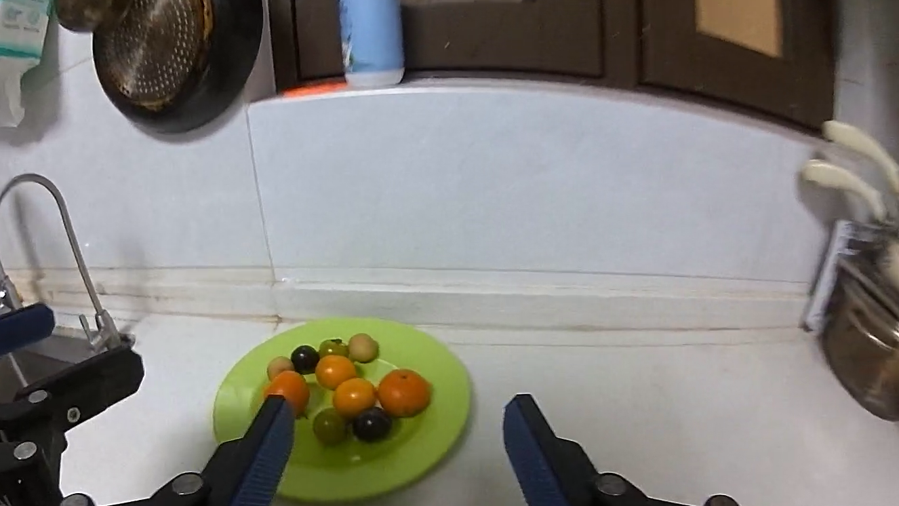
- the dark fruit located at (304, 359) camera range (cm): 37.3
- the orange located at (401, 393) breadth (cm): 4.2
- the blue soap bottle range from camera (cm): 33.0
